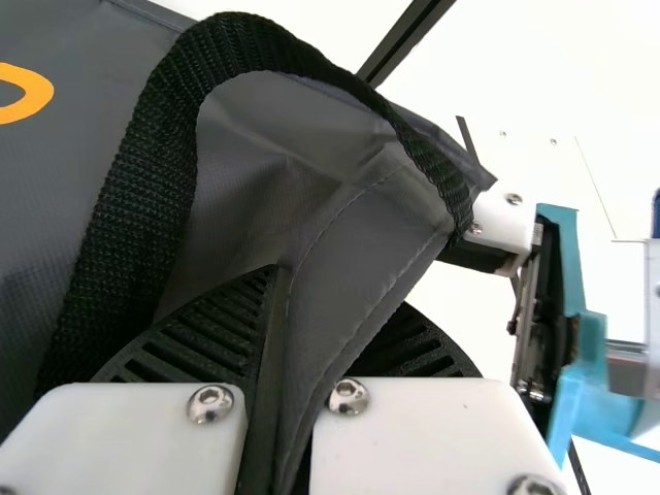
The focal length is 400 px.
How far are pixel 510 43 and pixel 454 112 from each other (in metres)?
0.12

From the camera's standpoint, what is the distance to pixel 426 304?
0.42 metres

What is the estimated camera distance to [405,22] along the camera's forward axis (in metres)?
0.38

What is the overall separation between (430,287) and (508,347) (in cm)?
12.4

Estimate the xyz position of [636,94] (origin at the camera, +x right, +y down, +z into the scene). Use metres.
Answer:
(0.482, -0.231, 0.626)

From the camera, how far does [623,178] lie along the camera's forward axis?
657mm

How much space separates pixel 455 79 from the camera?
1.601 ft

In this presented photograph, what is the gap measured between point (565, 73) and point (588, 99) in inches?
4.52

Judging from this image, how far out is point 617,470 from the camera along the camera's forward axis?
474 mm

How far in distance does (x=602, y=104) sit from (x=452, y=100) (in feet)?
0.95

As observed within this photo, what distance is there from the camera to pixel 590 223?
2.098 feet

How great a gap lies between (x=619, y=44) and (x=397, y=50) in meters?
0.30

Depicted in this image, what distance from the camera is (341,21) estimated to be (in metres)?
0.36

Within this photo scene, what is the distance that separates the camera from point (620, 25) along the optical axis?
45.6 cm

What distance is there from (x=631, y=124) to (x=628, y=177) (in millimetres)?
87

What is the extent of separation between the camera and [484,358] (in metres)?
0.44

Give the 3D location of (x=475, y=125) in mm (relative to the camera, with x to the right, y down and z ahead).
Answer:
(210, -167, 576)

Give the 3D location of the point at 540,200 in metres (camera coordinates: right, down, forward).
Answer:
(0.312, -0.060, 0.591)
